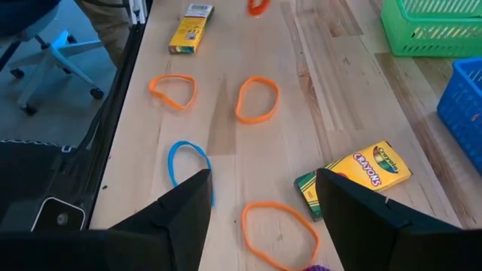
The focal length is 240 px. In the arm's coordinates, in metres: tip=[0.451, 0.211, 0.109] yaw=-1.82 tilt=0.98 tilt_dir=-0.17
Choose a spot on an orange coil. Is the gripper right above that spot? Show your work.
Orange coil: pixel (158, 94)
Where the gripper would land: (275, 236)
Gap right in the picture ≈ -0.127 m
Gap up in the picture ≈ 0.160 m
Picture right, in the arm's axes = (cos(yaw), sin(yaw)) = (cos(-1.82), sin(-1.82)) = (-0.247, -0.969)
Picture up, in the arm's axes = (-sin(yaw), cos(yaw)) = (0.969, -0.247)
Move = gap right * picture right + gap up * picture up = -0.127 * (-0.247, -0.969) + 0.160 * (0.969, -0.247) = (0.186, 0.084) m
Target = tip + move = (0.451, 0.211) + (0.186, 0.084) = (0.637, 0.295) m
Distance to move = sqrt(0.186^2 + 0.084^2) = 0.204 m
Lined up (within 0.02 m)? 0.204 >= 0.02, so no
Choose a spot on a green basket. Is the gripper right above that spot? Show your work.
Green basket: pixel (432, 26)
Where the gripper would land: (275, 236)
Gap right in the picture ≈ 0.188 m
Gap up in the picture ≈ 0.204 m
Picture right, in the arm's axes = (cos(yaw), sin(yaw)) = (cos(-1.82), sin(-1.82)) = (-0.247, -0.969)
Picture up, in the arm's axes = (-sin(yaw), cos(yaw)) = (0.969, -0.247)
Move = gap right * picture right + gap up * picture up = 0.188 * (-0.247, -0.969) + 0.204 * (0.969, -0.247) = (0.151, -0.233) m
Target = tip + move = (0.451, 0.211) + (0.151, -0.233) = (0.602, -0.022) m
Distance to move = sqrt(0.151^2 + (-0.233)^2) = 0.278 m
Lined up (within 0.02 m)? 0.278 >= 0.02, so no
